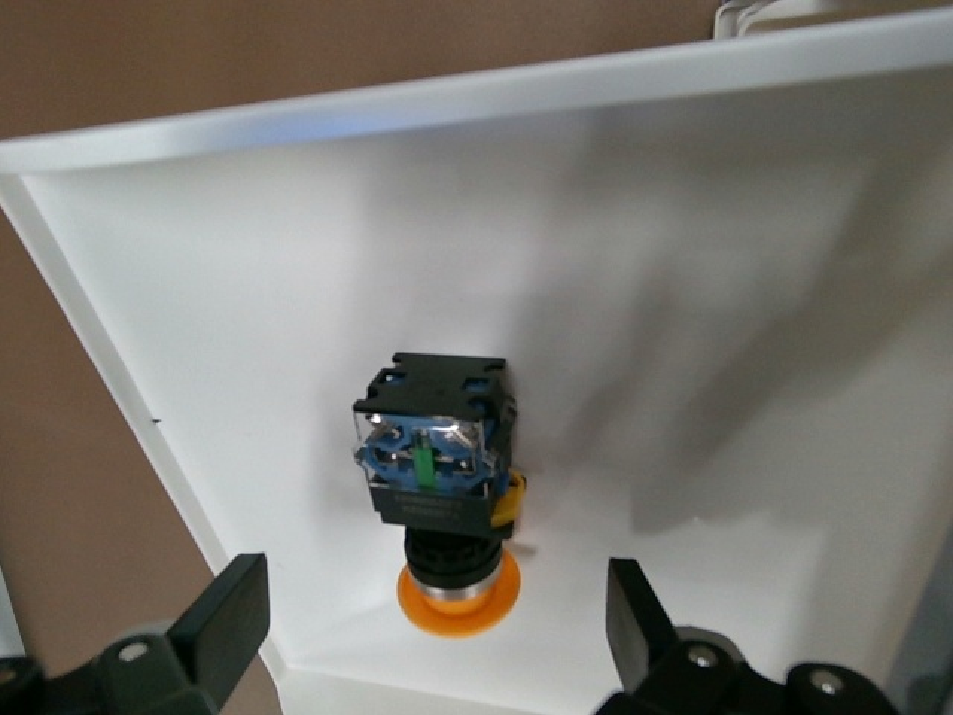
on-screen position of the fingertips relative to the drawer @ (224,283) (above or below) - Below
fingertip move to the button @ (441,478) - Left: 0.0cm; up: 2.5cm; forward: 0.6cm
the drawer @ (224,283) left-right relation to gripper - Left
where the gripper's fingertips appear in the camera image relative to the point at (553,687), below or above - Above
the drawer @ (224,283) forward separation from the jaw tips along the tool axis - 2.6cm
